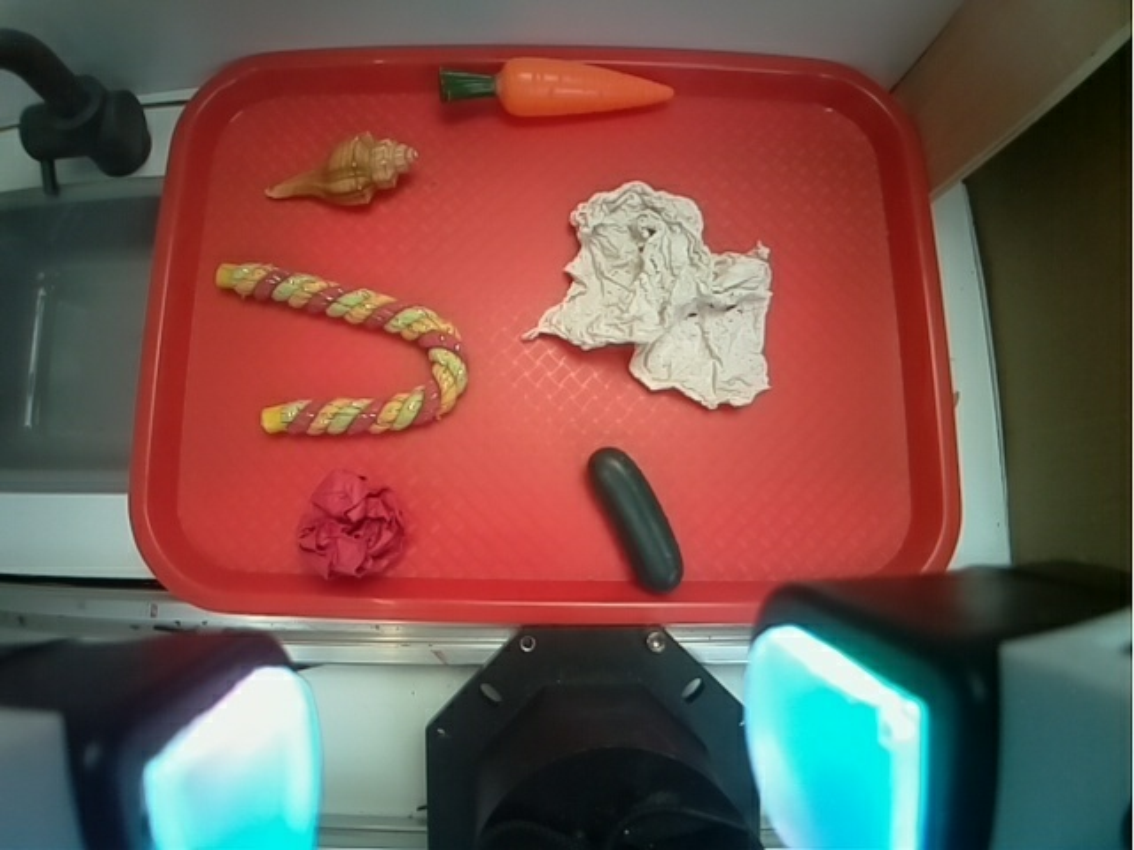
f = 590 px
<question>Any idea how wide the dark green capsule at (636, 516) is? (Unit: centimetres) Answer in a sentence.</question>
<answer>Edge to edge, the dark green capsule at (636, 516) spans 2.4 cm.</answer>
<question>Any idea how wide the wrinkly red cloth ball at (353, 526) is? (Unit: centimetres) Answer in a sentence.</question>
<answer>Edge to edge, the wrinkly red cloth ball at (353, 526) spans 4.7 cm.</answer>
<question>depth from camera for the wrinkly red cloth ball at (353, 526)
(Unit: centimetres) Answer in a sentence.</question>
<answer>Seen from the camera, the wrinkly red cloth ball at (353, 526) lies at a depth of 25.6 cm.</answer>
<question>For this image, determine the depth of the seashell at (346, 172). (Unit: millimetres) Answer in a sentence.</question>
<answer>From the lens, the seashell at (346, 172) is about 287 mm away.</answer>
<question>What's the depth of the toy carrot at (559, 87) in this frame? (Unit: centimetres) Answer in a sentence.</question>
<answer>From the viewpoint of this photo, the toy carrot at (559, 87) is 29.8 cm away.</answer>
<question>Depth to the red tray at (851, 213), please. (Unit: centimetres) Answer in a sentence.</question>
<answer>The range from the camera to the red tray at (851, 213) is 30.5 cm.</answer>
